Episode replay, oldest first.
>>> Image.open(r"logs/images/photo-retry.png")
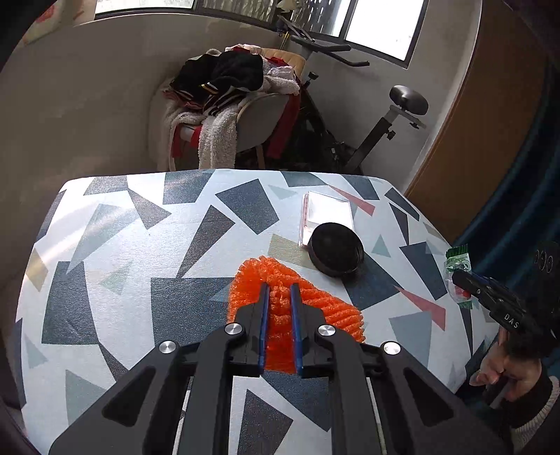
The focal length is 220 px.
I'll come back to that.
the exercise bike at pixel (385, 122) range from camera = 33.5 inches
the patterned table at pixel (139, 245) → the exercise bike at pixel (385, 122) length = 42.4 inches
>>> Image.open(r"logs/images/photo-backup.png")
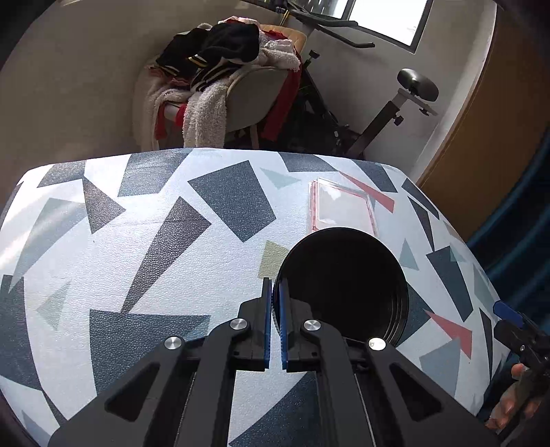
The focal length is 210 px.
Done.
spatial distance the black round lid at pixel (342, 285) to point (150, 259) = 6.8 inches
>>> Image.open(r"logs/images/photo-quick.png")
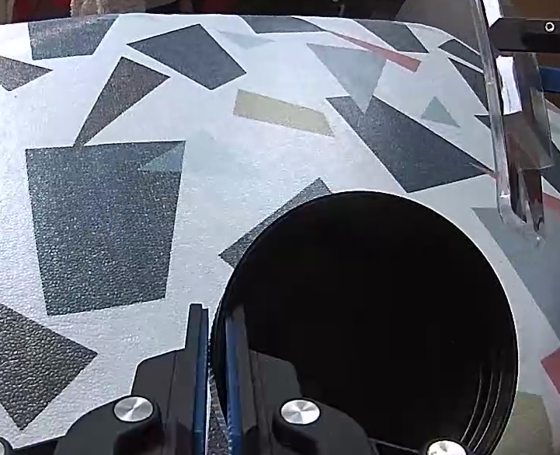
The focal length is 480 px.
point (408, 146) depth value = 16.3 inches
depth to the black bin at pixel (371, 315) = 5.8 inches
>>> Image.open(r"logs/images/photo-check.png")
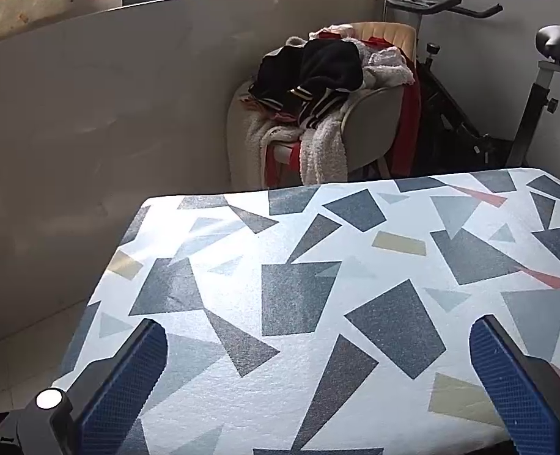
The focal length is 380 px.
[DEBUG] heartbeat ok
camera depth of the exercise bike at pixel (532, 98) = 39.3 inches
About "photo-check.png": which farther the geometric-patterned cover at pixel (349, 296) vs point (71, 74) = point (71, 74)
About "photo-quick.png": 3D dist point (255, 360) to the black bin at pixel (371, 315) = 2.3 inches
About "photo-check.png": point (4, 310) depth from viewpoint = 44.6 inches
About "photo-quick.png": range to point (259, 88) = 17.1 inches
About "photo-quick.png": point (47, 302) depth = 8.9 inches
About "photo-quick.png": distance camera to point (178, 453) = 2.8 inches
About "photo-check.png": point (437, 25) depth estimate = 55.4 inches
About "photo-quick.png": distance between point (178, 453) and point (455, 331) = 4.1 inches
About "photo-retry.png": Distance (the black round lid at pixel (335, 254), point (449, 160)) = 23.5 inches
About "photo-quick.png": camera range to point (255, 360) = 3.9 inches
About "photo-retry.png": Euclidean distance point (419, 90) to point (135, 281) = 56.0 inches
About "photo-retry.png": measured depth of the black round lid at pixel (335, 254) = 12.9 inches
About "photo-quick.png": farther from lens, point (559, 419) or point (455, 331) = point (559, 419)
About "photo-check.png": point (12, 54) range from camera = 34.0 inches
